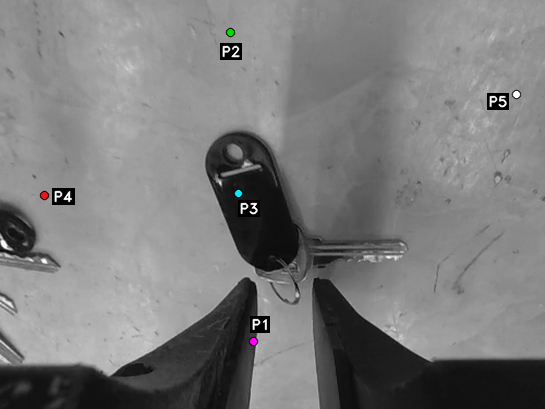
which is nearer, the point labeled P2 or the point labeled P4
the point labeled P2
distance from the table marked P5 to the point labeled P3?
8.4 cm
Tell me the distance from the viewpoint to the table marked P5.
11.0 cm
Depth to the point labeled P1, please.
13.3 cm
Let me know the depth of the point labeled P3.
13.9 cm
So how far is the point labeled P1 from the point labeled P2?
9.1 cm
